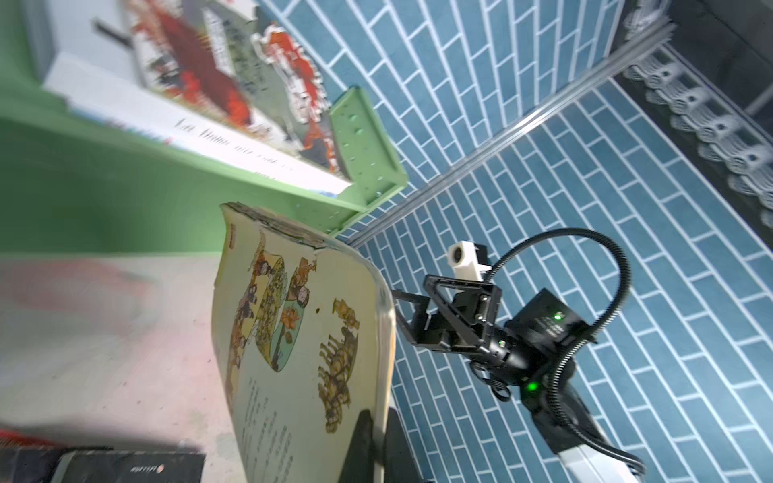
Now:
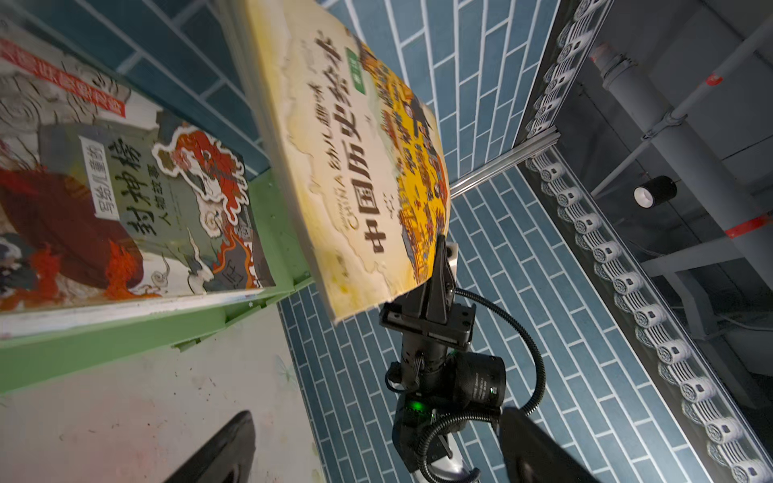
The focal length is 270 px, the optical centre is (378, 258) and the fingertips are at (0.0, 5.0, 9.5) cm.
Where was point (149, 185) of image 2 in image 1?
[252, 62]
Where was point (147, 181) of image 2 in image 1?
[250, 58]
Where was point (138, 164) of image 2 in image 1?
[242, 43]
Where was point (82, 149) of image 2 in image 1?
[204, 17]
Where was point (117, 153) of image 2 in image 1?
[228, 29]
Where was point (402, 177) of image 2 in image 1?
out of view
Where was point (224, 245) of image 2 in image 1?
[310, 132]
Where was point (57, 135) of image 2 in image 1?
[190, 2]
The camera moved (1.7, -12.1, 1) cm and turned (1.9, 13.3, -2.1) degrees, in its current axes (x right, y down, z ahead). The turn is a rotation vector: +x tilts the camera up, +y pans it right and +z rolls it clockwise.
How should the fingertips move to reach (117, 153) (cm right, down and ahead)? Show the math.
In image 1: (228, 29)
Lens distortion: small, but non-square pixels can throw off triangulation
Estimated depth ≈ 21.2 cm
Right of the camera ≈ -20.4 cm
Down from the camera ≈ -7.8 cm
Offset = (right, down, depth) - fingertips = (-20.4, -7.8, 21.2) - (0.0, 5.0, 9.5) = (-20.4, -12.8, 11.7) cm
Between the fingers? no
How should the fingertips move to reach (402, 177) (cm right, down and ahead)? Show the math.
In image 1: out of view, so can't triangulate
Estimated depth ≈ 19.9 cm
Right of the camera ≈ 1.8 cm
Down from the camera ≈ -5.6 cm
Offset = (right, down, depth) - fingertips = (1.8, -5.6, 19.9) - (0.0, 5.0, 9.5) = (1.8, -10.6, 10.4) cm
Between the fingers? no
